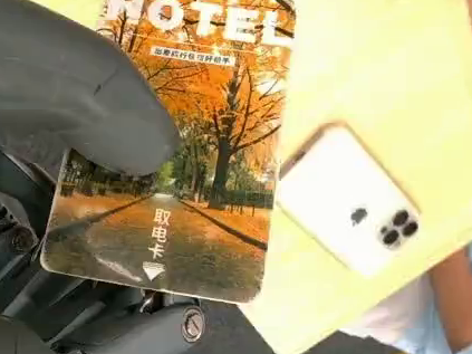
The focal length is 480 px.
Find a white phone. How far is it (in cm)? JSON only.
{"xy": [340, 197], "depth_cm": 42.6}
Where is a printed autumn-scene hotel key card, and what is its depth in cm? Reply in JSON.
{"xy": [124, 233], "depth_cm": 12.1}
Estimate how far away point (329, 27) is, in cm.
36.0
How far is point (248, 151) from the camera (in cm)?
12.1
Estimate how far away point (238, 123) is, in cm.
12.2
